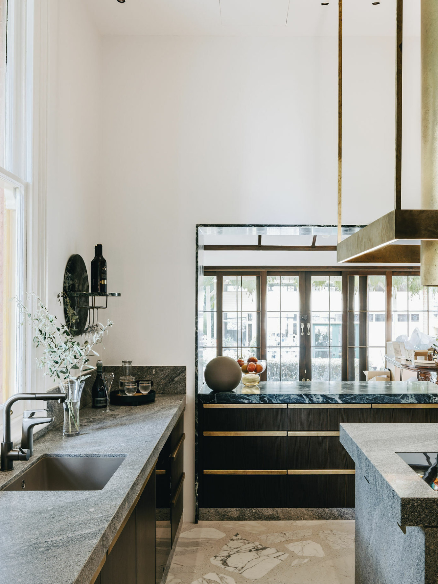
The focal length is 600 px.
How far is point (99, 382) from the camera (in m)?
3.529
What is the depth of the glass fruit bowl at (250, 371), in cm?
469.1
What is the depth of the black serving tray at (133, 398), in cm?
369.1
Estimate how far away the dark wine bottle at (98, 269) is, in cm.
374.8
